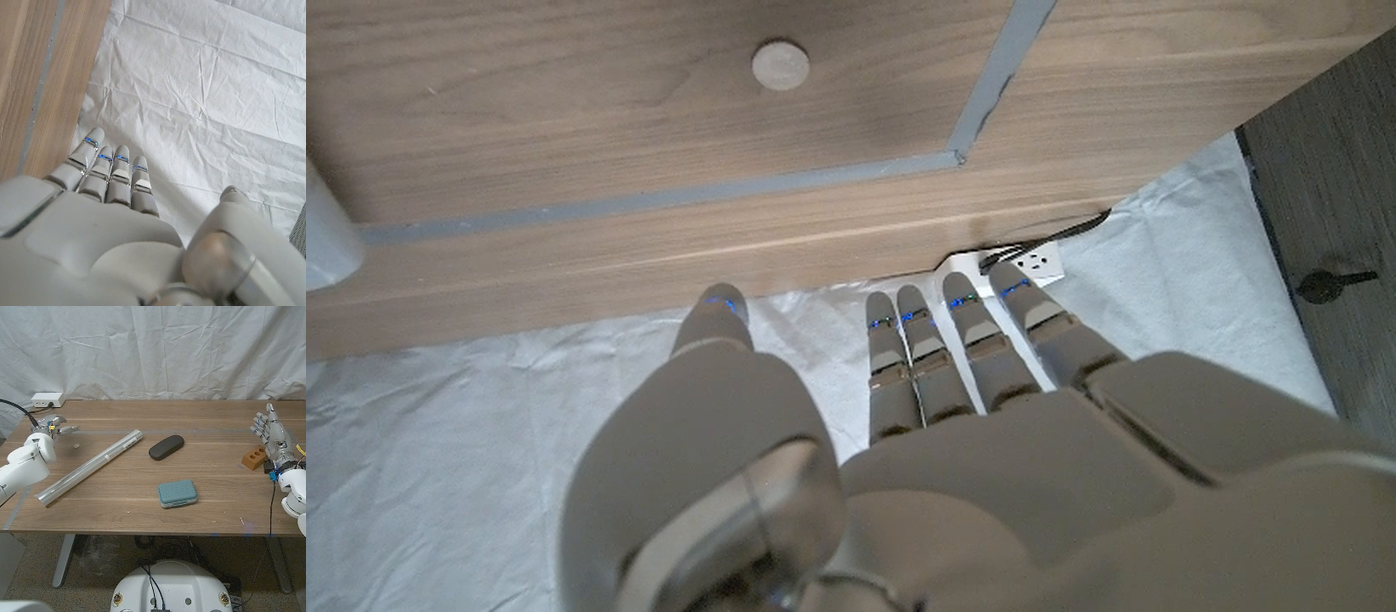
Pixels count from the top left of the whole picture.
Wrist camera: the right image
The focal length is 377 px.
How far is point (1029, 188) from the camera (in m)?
0.317
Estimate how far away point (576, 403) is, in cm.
47.4
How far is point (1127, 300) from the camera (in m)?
0.504
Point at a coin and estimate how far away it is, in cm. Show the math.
Location: (780, 63)
Edge pixels: (752, 66), (808, 66)
Size in pixels = 808 − 752 = 56 px
Actual size ≈ 2.3 cm
Distance = focal length × actual size / size in pixels = 377 × 2.3 / 56 = 15.5 cm
